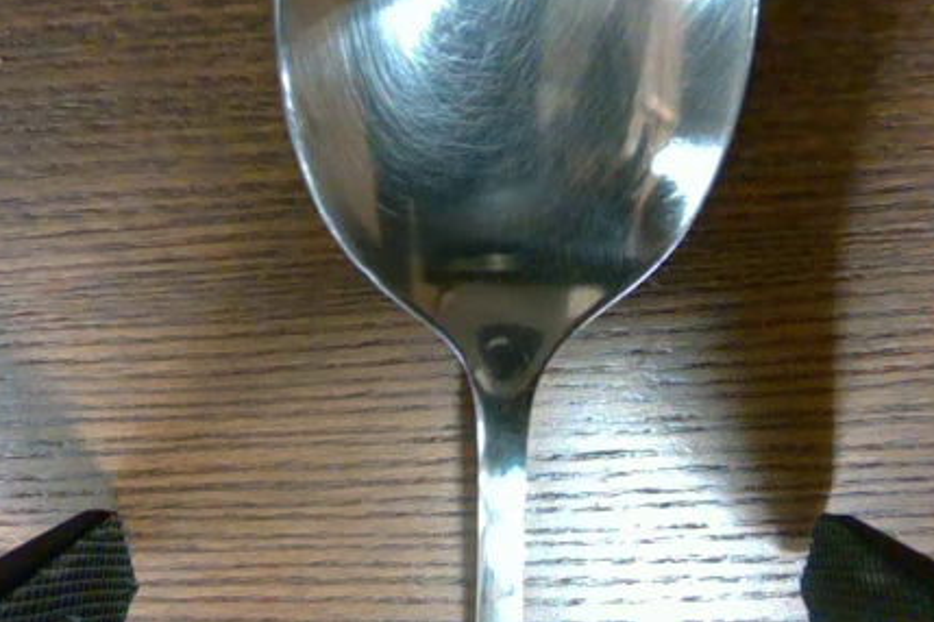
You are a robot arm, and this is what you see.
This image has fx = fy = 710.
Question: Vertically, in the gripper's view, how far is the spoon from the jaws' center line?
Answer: 0.066 meters up in the wrist view.

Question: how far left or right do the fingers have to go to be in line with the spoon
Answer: About 0.005 meters right, I think.

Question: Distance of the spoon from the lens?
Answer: About 0.064 meters.

